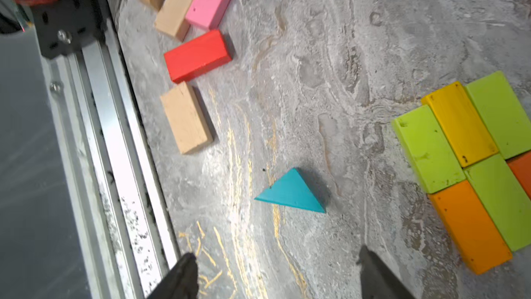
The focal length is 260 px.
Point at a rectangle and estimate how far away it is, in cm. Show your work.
Location: (489, 167)
Opposite edges: (487, 213), (524, 191)
Span in pixels = sqrt((524 - 487)^2 + (213 - 191)^2) = 43 px
True span ≈ 3.1 cm
Depth = focal length * true span / span in pixels = 260 * 3.1 / 43 = 18.7 cm
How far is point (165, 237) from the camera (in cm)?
23.6
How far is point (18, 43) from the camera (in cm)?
28.4
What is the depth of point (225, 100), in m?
0.25
